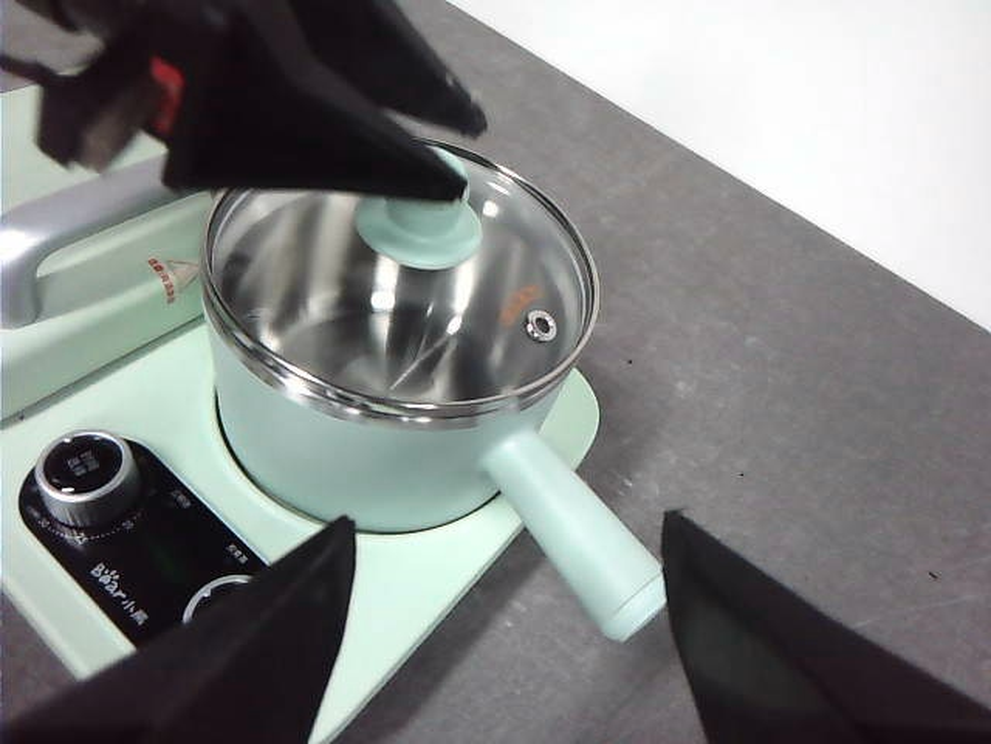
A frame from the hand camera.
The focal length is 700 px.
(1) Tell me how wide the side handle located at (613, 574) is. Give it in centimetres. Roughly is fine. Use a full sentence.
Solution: The side handle located at (613, 574) is approximately 3 centimetres in width.
